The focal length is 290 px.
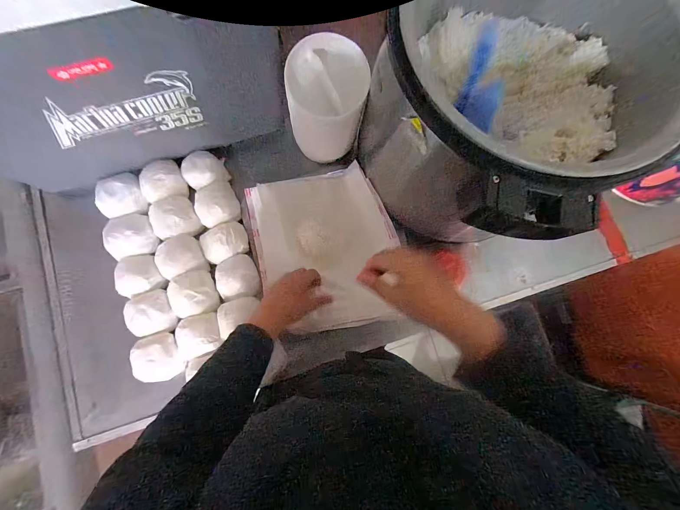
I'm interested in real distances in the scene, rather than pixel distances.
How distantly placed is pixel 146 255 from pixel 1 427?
371mm

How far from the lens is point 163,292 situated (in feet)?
1.718

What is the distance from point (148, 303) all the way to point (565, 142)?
0.695 m

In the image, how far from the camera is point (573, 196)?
31.6 centimetres

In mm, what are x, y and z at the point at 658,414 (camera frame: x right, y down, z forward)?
(831, 416, 765)

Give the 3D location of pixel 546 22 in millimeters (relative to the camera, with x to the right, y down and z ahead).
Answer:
(317, -357, 451)

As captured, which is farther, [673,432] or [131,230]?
[673,432]

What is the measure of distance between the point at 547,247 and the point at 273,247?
1.791 ft

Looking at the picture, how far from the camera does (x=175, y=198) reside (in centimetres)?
55.0

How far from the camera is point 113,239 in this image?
52.1 centimetres

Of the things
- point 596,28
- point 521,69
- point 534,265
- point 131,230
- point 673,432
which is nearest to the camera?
point 596,28

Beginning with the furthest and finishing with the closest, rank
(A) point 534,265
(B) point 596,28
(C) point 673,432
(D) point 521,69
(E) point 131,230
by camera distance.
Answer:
(C) point 673,432
(A) point 534,265
(E) point 131,230
(D) point 521,69
(B) point 596,28

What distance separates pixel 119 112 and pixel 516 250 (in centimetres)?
72.9

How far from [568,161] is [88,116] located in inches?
25.48

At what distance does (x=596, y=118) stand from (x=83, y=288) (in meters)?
0.890

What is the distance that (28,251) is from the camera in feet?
1.781

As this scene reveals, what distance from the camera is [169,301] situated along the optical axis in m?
0.519

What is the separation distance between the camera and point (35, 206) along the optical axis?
54.7 cm

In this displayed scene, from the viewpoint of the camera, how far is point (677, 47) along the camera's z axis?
1.115ft

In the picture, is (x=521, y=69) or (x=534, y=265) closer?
(x=521, y=69)

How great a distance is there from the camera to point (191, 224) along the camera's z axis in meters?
0.542

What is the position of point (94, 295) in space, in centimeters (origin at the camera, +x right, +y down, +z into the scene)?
(-44.8, 7.4, 53.5)
